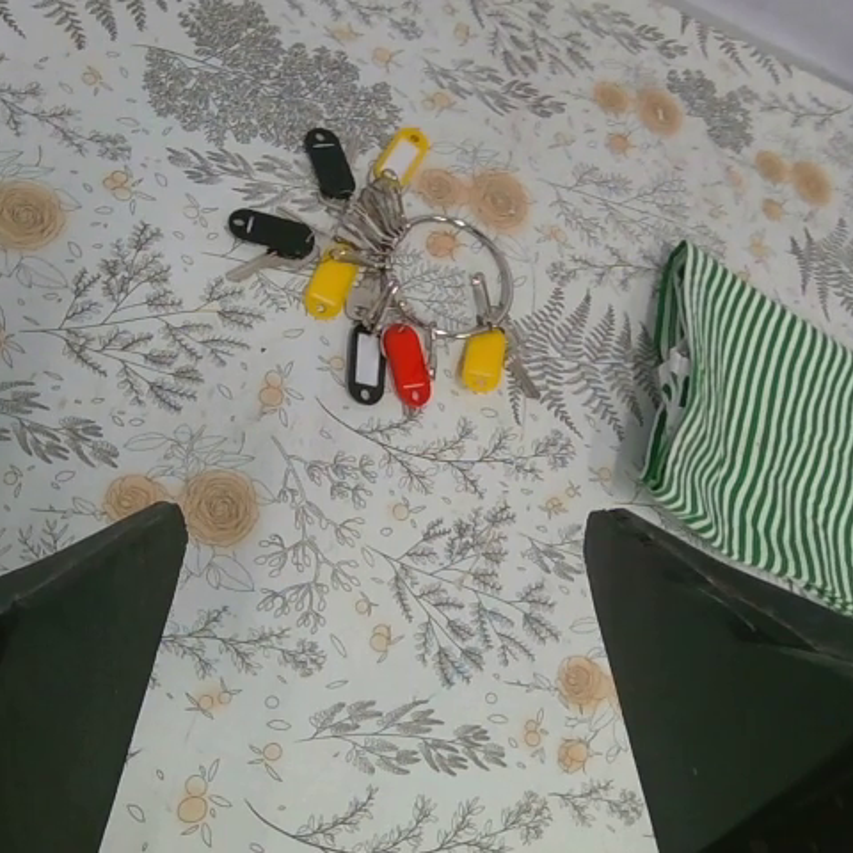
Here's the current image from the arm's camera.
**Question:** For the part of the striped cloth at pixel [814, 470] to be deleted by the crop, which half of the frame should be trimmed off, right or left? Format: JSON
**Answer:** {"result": "right"}

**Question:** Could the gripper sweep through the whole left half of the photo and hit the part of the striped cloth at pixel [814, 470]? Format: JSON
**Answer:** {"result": "no"}

